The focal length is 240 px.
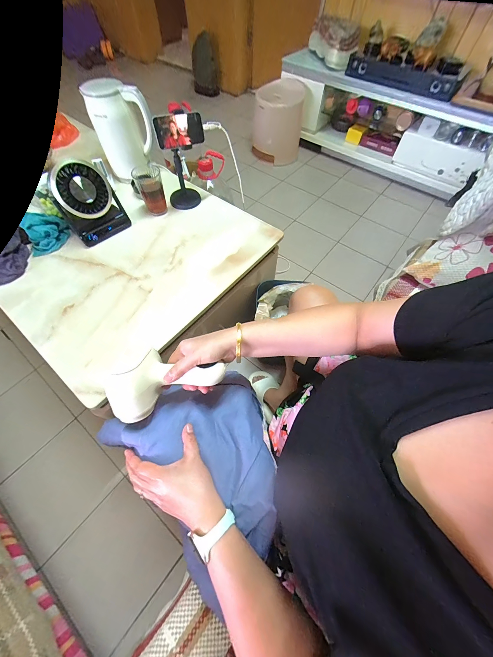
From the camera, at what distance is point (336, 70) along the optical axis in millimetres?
1467

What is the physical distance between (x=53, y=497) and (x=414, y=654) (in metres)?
1.019

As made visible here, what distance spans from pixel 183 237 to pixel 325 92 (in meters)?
1.602

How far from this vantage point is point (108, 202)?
73.3 cm

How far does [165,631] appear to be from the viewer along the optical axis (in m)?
0.418

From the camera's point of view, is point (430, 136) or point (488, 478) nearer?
point (488, 478)

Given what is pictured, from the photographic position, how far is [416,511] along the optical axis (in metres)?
0.186

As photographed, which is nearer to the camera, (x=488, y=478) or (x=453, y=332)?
(x=488, y=478)

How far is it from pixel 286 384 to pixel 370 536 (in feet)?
1.958

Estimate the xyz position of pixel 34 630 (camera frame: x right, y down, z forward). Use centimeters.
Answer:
(-41.5, 59.3, 47.7)

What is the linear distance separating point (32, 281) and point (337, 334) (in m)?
0.815

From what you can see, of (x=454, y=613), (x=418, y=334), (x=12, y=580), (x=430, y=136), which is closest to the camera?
(x=454, y=613)

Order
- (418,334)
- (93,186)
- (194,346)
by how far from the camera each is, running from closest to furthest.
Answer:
(418,334) < (194,346) < (93,186)

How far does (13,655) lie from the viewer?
43.4 cm

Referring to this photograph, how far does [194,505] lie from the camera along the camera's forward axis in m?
0.348

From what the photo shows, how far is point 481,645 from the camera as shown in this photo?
13.0cm

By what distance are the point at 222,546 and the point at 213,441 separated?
0.449ft

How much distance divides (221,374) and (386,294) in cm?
67.8

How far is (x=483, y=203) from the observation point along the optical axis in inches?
25.22

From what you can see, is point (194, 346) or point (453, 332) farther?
point (194, 346)

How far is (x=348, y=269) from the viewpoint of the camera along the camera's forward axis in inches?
65.56

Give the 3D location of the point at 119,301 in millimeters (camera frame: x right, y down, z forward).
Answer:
(-349, -74, 669)

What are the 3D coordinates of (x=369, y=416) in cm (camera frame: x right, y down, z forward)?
(13.5, 9.6, 26.7)
